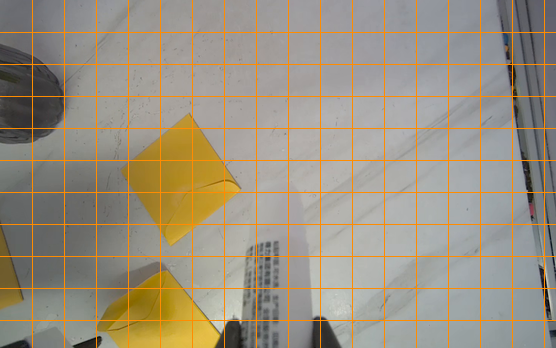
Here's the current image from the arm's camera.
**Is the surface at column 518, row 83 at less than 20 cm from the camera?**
Nope

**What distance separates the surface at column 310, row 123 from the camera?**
31.3 cm

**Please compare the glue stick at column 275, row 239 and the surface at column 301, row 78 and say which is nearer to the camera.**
The glue stick at column 275, row 239

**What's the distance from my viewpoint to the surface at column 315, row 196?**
30.9 cm

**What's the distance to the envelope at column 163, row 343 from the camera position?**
31.1 cm

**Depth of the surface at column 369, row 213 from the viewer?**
30.5 cm

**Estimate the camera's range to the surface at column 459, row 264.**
29.8 cm

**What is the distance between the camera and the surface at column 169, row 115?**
32.1 cm

